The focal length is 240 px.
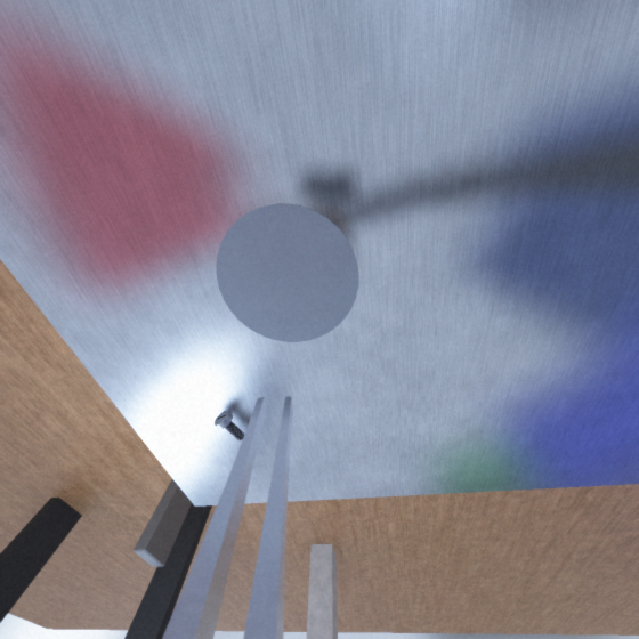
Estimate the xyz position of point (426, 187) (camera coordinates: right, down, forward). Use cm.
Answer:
(5.8, -7.2, 13.0)

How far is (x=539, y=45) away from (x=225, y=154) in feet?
0.49

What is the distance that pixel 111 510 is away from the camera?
1592 mm

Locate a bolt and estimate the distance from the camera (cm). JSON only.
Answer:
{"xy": [228, 425], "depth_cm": 21.2}

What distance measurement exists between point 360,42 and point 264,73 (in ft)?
0.15

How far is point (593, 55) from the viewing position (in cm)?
10.4

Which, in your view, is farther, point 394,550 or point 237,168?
point 394,550

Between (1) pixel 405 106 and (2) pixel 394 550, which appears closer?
(1) pixel 405 106

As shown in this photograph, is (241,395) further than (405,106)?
Yes

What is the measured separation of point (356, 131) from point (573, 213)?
0.13 m

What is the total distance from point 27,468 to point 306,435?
217.1 centimetres

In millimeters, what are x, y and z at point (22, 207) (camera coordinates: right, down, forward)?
(-176, -67, 142)

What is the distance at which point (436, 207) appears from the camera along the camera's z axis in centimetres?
13.4

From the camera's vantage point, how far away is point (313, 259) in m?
0.15

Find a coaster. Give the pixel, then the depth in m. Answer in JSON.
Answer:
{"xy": [288, 273], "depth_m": 0.151}

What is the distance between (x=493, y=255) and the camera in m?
0.14

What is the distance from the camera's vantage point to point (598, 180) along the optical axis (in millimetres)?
126

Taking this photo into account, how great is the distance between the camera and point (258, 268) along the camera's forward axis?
0.493 feet

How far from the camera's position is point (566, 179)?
0.414 feet
